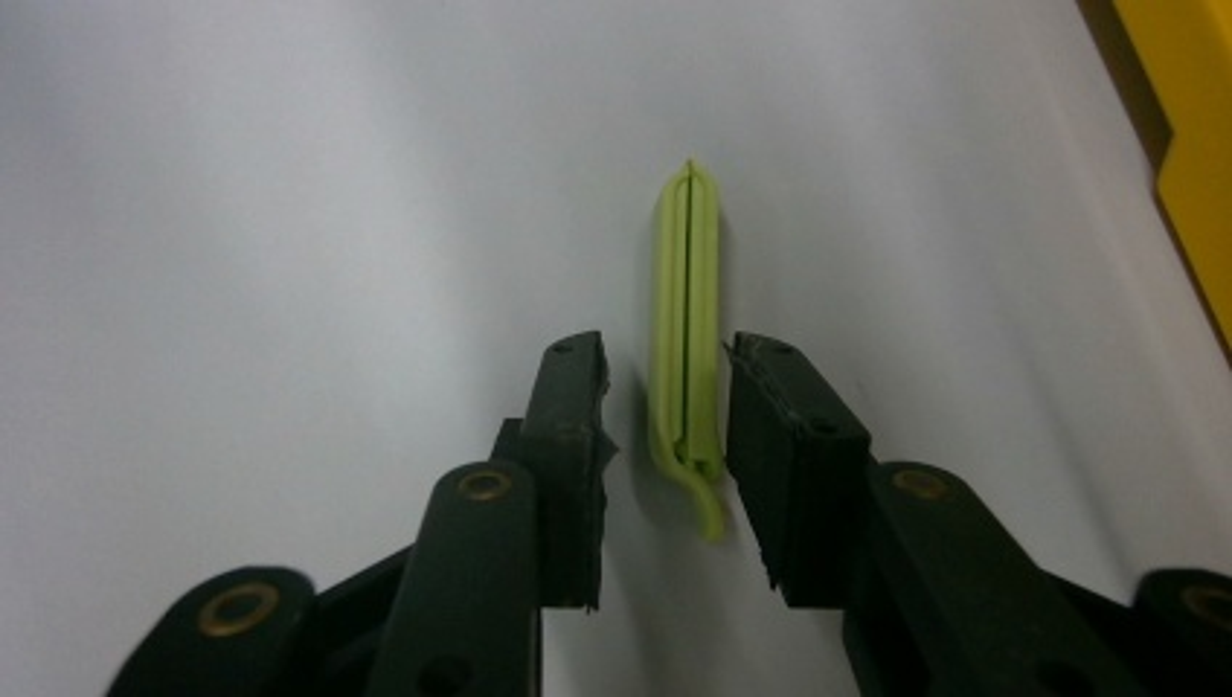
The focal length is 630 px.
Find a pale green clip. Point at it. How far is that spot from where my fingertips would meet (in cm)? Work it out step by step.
Where the fingertips would meet: pixel (665, 384), depth ≈ 11.2 cm
Pale green clip: pixel (690, 329), depth ≈ 11.0 cm
Ahead = object depth - fingertip depth = 11.0 - 11.2 = -0.2 cm
Right of the fingertips ≈ 0.4 cm
Down from the fingertips ≈ -1.0 cm
Distance = √(ahead² + right² + down²) = √((-0.2)² + 0.4² + (-1.0)²) = 1.1 cm
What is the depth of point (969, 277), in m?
0.13
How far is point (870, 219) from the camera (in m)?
0.13
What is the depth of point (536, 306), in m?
0.12
